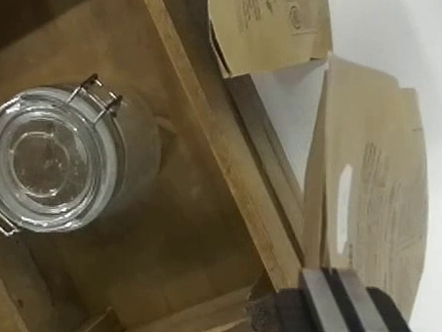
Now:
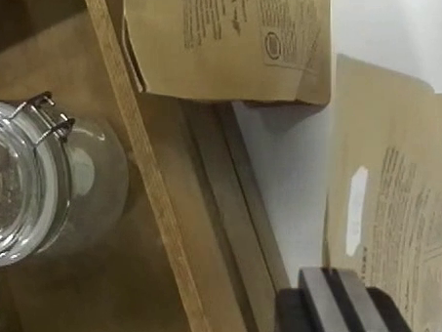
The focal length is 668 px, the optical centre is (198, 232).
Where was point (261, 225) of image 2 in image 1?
[286, 167]
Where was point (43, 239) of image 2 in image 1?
[107, 203]
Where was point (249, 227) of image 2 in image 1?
[279, 171]
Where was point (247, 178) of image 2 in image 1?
[268, 129]
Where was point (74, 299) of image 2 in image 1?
[120, 251]
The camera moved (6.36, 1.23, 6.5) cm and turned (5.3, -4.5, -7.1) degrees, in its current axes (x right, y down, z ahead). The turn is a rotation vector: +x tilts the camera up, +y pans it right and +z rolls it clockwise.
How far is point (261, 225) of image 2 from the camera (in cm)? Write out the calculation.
Match in image 1: (286, 167)
Lens distortion: small
Corrected for the turn = (286, 167) rotated by (-5.3, 4.5, 7.1) degrees = (343, 243)
Shift in x = 343 − 261 = 82 px
Pixels from centre = 343 − 198 = 145 px
Depth = (focal length × move right − pixels from centre × move ahead) ÷ shift = (668 × 6.36 − 145 × 6.5) ÷ 82 = (4248.48 − 942.5) ÷ 82 = 3305.98 ÷ 82 = 40.3 cm
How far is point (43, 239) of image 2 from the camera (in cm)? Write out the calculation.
Match in image 1: (107, 203)
Lens distortion: small
Corrected for the turn = (107, 203) rotated by (-5.3, 4.5, 7.1) degrees = (160, 257)
Shift in x = 160 − 43 = 117 px
Pixels from centre = 160 − 198 = -38 px
Depth = (focal length × move right − pixels from centre × move ahead) ÷ shift = (668 × 6.36 − (-38) × 6.5) ÷ 117 = (4248.48 − (-247)) ÷ 117 = 4495.48 ÷ 117 = 38.4 cm
